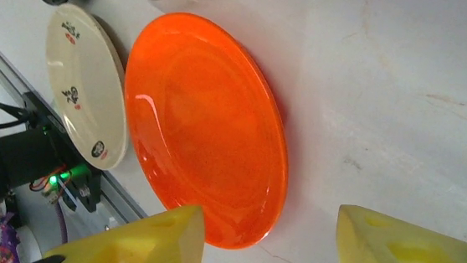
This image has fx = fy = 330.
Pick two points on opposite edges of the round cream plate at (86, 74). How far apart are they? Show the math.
True size ≈ 14.7 cm
Edge pixels: (66, 3), (112, 167)
Size in the image = sqrt((112 - 66)^2 + (167 - 3)^2) = 170 px
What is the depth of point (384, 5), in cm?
13.1
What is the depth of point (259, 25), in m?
0.17
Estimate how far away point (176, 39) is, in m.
0.20
